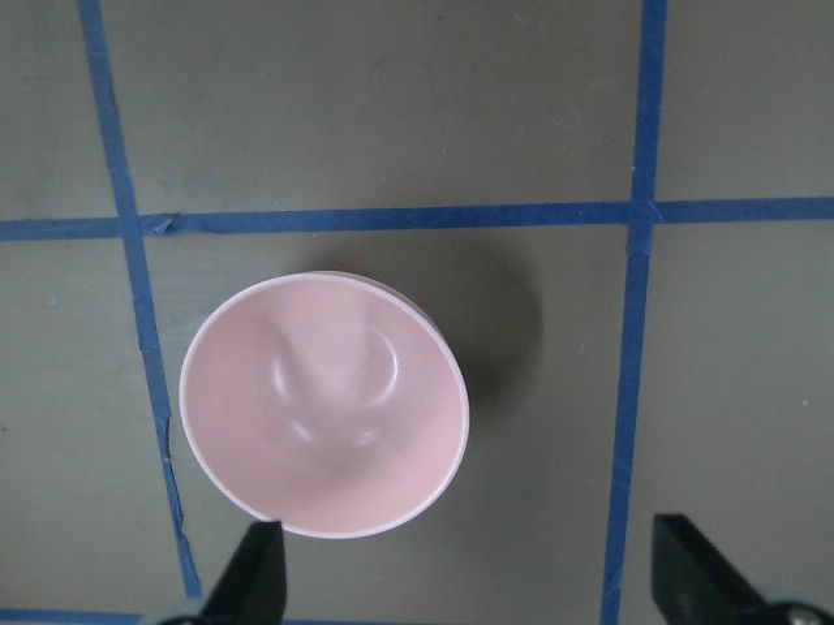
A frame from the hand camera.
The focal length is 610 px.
Prompt: The bowl located at (323, 404): how far in front of the fingers, along the direction the hand points in meters? Answer in JSON.
Response: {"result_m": 0.139}

Prompt: Please report the left/right offset of the bowl located at (323, 404) from the gripper. I need it in meters. Answer in JSON. Use signs: + is left.
Response: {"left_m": 0.061}

